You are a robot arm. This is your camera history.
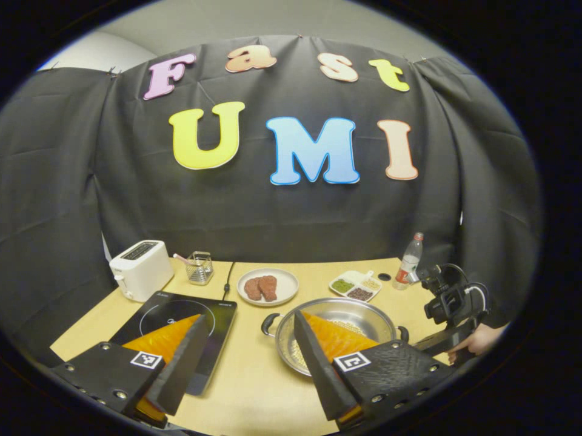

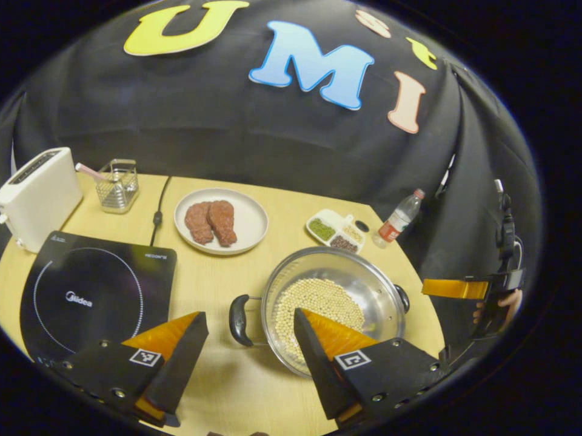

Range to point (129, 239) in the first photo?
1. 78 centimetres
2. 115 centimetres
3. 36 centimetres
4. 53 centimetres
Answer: 1
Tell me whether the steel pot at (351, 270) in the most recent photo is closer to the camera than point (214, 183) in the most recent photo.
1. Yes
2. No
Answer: 1
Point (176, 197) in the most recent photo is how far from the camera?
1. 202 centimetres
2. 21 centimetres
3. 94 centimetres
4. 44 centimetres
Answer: 4
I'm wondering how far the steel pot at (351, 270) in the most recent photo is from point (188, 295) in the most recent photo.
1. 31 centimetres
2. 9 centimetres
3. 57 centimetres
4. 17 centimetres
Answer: 1
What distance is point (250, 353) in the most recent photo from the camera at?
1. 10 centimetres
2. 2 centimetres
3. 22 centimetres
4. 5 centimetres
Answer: 3
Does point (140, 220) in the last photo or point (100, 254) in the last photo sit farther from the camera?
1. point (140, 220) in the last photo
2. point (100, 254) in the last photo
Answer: 1
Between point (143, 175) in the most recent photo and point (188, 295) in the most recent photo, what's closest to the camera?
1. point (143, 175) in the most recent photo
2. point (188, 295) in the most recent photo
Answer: 2
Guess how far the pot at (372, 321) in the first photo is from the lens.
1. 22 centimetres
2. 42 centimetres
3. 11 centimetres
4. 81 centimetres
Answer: 2
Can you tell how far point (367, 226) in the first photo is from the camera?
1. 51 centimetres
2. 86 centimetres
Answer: 2
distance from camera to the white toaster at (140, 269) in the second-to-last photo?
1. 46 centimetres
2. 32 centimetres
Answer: 1
